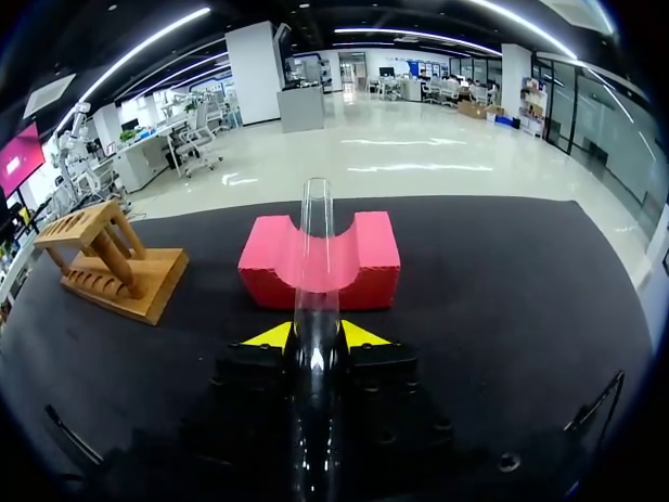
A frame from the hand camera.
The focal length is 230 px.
Could you estimate how far the spot at (436, 313) is from the camera? In inches, please. No need to be exact.
5 inches

Tell me how far into the scene the spot at (180, 362) sits, measured from the camera. In inches, please. No need to be exact.
4 inches

I want to know how far the spot at (463, 178) is from the camera. In inches, please. No need to be exact.
81 inches

